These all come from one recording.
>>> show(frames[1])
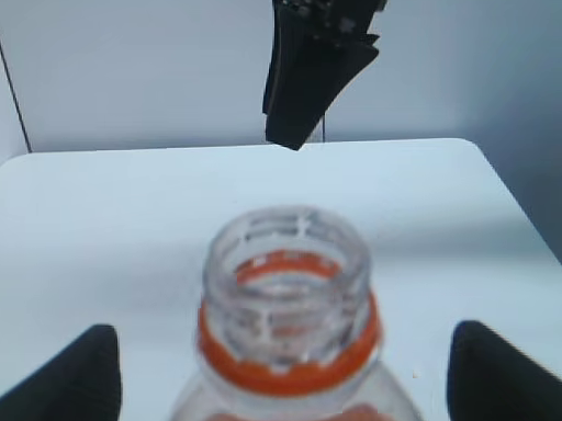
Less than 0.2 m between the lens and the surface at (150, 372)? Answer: no
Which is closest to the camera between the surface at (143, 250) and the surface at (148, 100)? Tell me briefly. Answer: The surface at (143, 250), by the look of it.
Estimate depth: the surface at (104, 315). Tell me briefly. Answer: Approximately 0.414 m.
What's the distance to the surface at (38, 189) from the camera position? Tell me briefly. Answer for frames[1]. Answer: Approximately 0.609 m.
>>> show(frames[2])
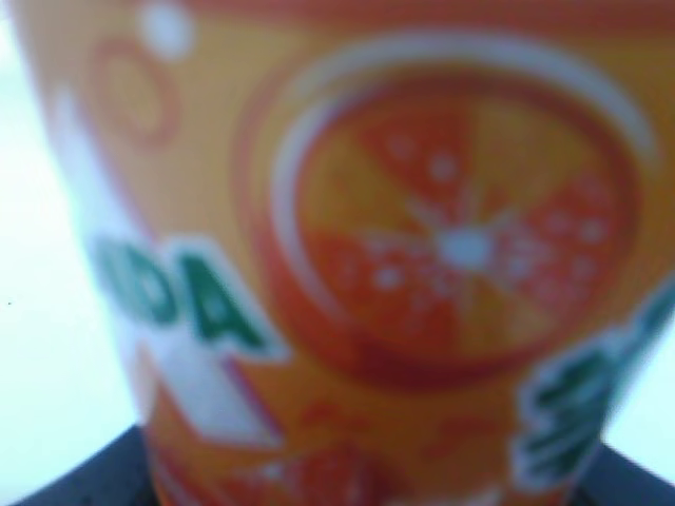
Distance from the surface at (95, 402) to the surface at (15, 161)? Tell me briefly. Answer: Somewhere around 0.199 m.
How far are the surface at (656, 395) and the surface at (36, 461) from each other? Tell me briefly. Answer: 0.212 m
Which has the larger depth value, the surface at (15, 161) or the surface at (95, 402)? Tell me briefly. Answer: The surface at (15, 161), I'd say.
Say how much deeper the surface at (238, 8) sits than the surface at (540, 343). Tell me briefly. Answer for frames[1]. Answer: By about 0.263 m.
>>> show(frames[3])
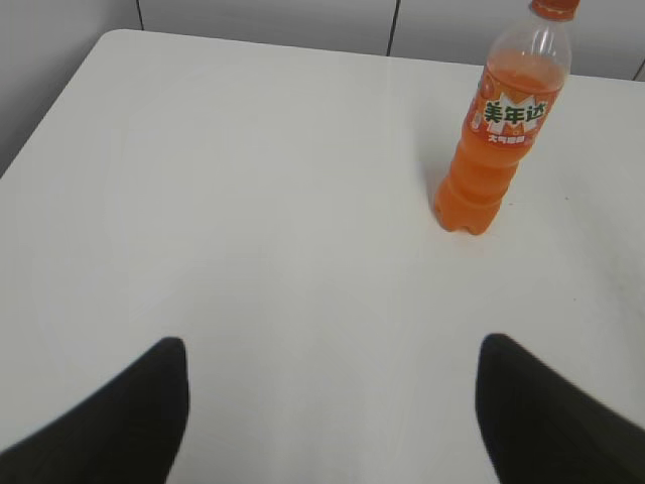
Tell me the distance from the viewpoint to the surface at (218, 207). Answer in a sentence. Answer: The depth is 0.474 m.
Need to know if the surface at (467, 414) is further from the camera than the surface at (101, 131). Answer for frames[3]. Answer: no
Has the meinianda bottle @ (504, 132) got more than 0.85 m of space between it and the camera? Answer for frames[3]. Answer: no
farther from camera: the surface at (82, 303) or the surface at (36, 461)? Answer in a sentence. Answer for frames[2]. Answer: The surface at (82, 303) sits farther back.
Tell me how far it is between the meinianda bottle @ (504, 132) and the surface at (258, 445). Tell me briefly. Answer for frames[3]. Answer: Estimated: 0.297 m.
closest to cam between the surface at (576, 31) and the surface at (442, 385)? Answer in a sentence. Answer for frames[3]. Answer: That's the surface at (442, 385).
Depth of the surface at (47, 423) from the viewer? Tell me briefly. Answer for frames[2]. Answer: About 0.180 m.
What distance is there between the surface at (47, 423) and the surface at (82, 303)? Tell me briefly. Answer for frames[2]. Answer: Around 0.059 m, point to point.
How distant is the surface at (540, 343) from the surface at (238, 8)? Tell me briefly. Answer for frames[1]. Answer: approx 0.478 m
